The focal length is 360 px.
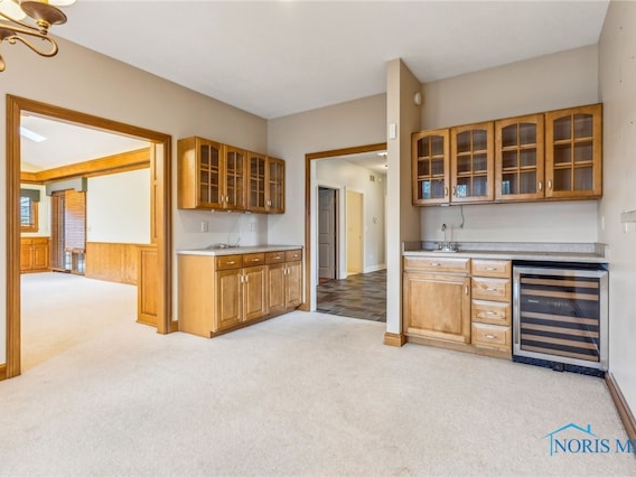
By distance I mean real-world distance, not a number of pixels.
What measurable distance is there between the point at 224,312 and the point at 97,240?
237 inches

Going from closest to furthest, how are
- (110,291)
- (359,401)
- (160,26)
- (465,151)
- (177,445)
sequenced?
1. (177,445)
2. (359,401)
3. (160,26)
4. (465,151)
5. (110,291)

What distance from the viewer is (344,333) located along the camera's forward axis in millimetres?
3910

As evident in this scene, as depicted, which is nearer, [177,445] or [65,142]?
[177,445]

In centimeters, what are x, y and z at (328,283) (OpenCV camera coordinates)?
(21, 93, 727)

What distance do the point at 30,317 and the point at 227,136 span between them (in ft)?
11.3

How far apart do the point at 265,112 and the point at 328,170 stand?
2475 mm

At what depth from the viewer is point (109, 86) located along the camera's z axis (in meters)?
3.32

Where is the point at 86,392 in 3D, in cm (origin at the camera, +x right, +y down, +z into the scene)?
(-160, 106, 241)

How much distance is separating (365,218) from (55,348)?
6.69 metres

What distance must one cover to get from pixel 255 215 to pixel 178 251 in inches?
56.1

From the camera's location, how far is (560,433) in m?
2.00

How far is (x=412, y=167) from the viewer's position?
376cm

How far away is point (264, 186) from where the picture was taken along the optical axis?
4.80 meters

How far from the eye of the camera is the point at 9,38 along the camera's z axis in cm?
172

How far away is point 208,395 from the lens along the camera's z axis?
7.85 feet

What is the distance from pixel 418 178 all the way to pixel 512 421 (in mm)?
2382

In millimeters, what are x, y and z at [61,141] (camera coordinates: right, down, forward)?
(-5199, -1959, 7063)

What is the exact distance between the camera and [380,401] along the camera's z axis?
234cm

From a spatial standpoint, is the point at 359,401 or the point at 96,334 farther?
the point at 96,334

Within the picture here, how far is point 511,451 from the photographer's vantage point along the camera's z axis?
1.83 meters

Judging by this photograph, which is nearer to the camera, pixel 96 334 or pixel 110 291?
pixel 96 334

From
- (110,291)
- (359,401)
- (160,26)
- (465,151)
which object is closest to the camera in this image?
(359,401)
